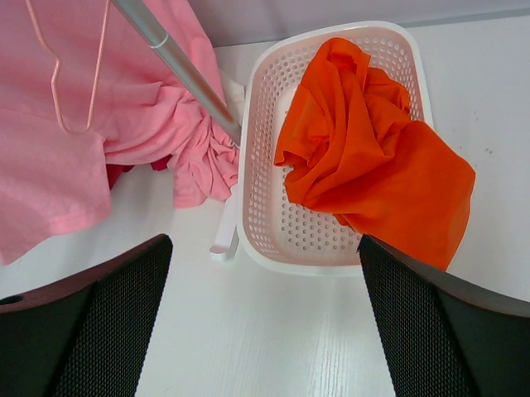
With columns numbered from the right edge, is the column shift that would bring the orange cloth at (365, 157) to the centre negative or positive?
positive

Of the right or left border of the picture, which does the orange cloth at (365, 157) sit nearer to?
right

